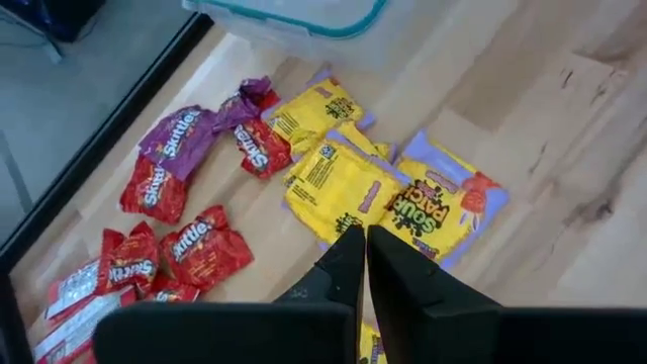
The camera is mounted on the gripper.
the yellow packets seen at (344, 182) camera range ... 0.25 meters
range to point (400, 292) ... 0.07 meters
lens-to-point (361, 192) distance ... 0.24 meters
